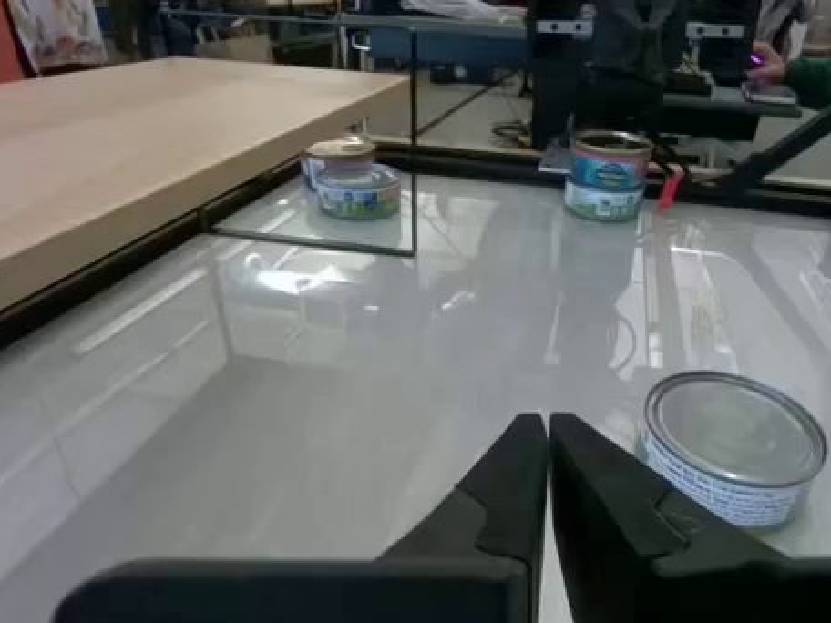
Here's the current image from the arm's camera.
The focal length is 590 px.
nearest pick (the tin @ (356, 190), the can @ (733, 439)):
the can
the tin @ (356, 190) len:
81 millimeters
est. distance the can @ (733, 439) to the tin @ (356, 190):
432 millimeters
